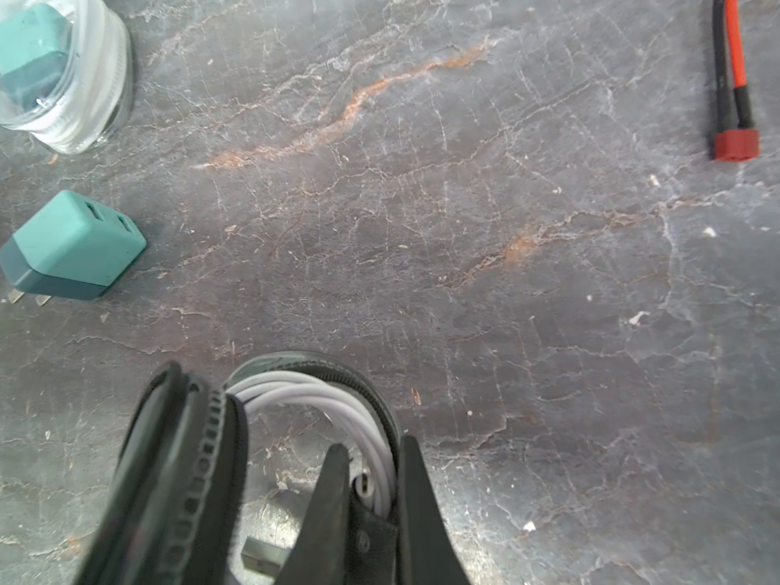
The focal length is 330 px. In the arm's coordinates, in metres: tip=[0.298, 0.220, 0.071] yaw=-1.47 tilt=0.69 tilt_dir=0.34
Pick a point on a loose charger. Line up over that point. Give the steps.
Loose charger: pixel (72, 247)
Going straight down, the gripper lands at: (366, 470)
Gap right in the picture ≈ -0.148 m
Gap up in the picture ≈ 0.077 m
Picture right, in the arm's axes = (cos(yaw), sin(yaw)) = (cos(-1.47), sin(-1.47)) = (0.101, -0.995)
Picture up, in the arm's axes = (-sin(yaw), cos(yaw)) = (0.995, 0.101)
Move = gap right * picture right + gap up * picture up = -0.148 * (0.101, -0.995) + 0.077 * (0.995, 0.101) = (0.062, 0.155) m
Goal = tip + move = (0.298, 0.220) + (0.062, 0.155) = (0.360, 0.375) m
Length of the move = sqrt(0.062^2 + 0.155^2) = 0.167 m
Lined up before moving (within 0.02 m)? 0.167 >= 0.02, so no
